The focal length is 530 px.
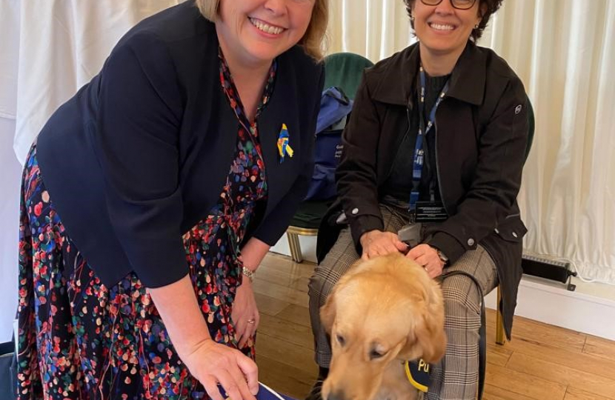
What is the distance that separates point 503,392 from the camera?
1.95 meters

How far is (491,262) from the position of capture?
1583mm

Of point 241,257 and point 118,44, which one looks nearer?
point 118,44

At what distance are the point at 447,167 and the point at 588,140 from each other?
896 mm

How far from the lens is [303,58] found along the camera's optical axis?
128 centimetres

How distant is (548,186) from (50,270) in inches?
77.0

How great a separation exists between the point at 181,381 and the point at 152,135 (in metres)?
0.58

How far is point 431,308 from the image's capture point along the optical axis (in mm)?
1286

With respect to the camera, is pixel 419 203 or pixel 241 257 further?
pixel 419 203

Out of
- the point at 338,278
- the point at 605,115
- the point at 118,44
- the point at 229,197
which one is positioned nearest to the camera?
the point at 118,44

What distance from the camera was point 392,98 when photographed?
1661mm

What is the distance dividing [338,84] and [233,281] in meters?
1.38

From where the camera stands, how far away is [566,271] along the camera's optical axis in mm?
2254

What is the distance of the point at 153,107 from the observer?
0.95 meters

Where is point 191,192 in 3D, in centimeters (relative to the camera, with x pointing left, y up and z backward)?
(24, 2, -109)

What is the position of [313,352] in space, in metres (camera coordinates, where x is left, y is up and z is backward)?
(-0.02, -0.63, -2.19)

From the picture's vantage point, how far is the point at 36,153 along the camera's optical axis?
1.13m

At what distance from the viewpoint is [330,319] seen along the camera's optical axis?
1.33 meters

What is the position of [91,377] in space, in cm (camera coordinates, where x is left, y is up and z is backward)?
(48, -40, -118)

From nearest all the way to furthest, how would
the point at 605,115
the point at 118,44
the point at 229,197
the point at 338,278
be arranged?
the point at 118,44 < the point at 229,197 < the point at 338,278 < the point at 605,115

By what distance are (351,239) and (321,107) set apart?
767 millimetres

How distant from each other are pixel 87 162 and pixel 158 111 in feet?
0.71
